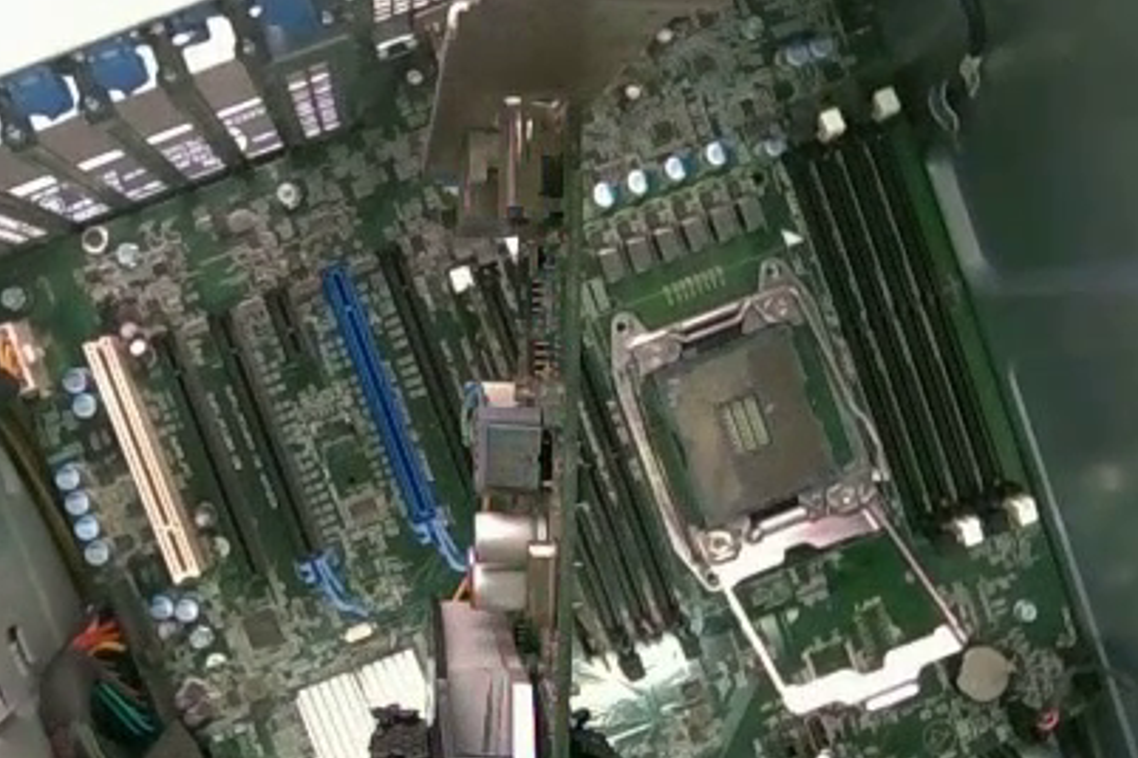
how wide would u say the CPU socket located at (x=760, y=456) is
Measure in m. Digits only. 0.08
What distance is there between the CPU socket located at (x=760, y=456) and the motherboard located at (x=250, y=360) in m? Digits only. 0.18
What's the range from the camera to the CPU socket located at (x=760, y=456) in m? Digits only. 0.39
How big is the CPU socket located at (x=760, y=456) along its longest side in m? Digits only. 0.14
